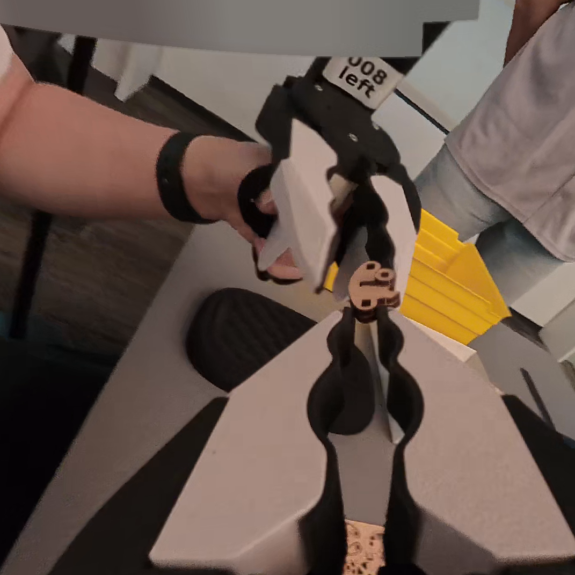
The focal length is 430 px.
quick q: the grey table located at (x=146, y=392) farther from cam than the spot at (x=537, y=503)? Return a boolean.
true
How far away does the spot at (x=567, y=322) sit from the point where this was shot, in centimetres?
319 centimetres
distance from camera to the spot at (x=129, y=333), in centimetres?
132 centimetres
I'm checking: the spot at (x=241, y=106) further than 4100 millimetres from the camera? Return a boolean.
false
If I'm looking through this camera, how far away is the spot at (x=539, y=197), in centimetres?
90 centimetres
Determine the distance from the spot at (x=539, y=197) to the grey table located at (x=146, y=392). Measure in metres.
0.92 metres
